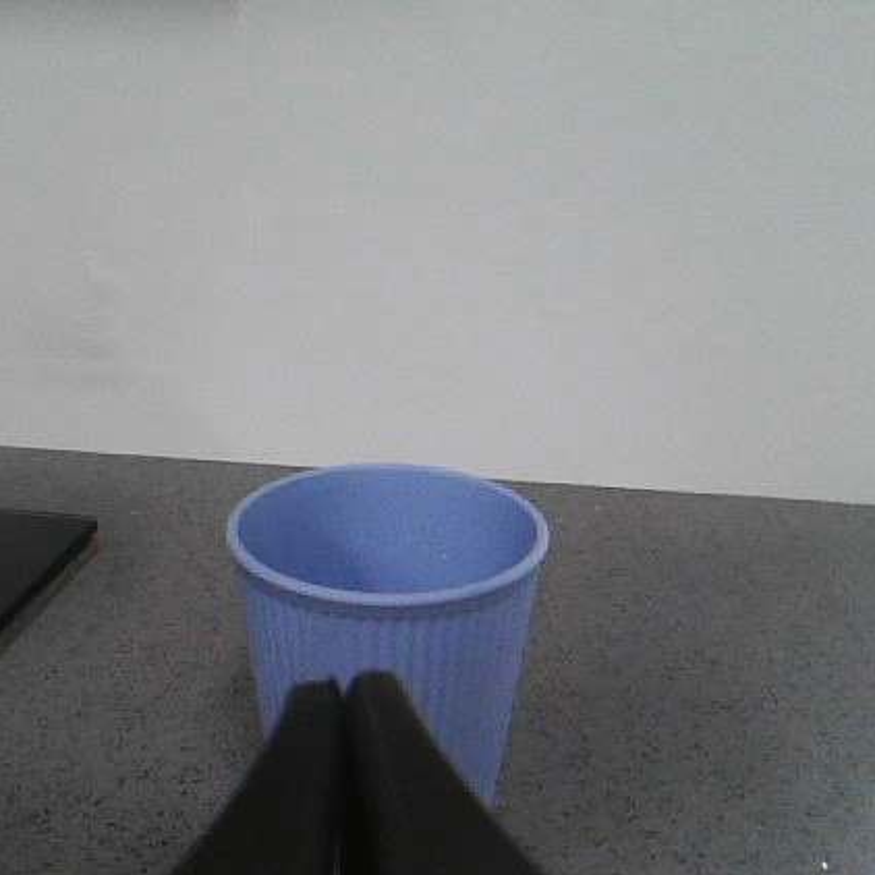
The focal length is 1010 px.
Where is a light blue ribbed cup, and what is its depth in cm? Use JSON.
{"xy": [399, 569], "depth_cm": 29.9}
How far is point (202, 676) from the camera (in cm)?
38.9
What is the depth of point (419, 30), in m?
0.502
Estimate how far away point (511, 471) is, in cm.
57.1
